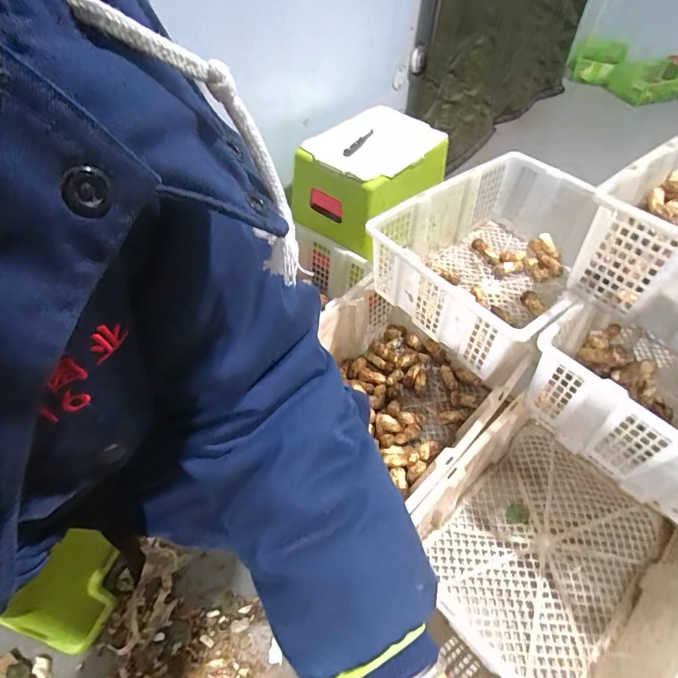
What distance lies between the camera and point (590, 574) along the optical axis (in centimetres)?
68.5

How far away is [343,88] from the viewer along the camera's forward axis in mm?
1312

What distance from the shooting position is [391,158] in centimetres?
99.9

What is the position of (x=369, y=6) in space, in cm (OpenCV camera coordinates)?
(8.3, -90.2, 111.7)

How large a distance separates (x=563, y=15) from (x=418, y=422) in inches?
73.92

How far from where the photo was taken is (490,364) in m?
0.700

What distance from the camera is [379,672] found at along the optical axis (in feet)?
0.754

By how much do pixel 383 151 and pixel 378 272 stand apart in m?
0.368

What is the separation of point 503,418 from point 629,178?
40.4 centimetres

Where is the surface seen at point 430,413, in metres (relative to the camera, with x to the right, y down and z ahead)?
(0.194, 0.158, 0.873)

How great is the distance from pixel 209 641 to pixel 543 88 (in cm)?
241.0

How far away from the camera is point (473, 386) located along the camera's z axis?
0.920 meters

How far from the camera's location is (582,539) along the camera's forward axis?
28.24 inches

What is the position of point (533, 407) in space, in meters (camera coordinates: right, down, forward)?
(0.326, 0.115, 0.691)

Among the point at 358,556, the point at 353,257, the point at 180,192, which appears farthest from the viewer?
the point at 353,257

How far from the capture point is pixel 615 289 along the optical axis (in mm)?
602

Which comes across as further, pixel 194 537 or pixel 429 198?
pixel 429 198

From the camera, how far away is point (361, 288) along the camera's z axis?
88.5 cm

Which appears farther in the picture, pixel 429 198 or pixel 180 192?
pixel 429 198

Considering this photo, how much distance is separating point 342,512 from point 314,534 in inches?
0.82

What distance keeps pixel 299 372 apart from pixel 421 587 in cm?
15.0

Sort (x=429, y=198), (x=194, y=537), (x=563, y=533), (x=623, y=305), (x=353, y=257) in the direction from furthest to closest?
(x=353, y=257) > (x=429, y=198) > (x=563, y=533) > (x=623, y=305) > (x=194, y=537)

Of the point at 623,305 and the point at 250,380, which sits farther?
the point at 623,305
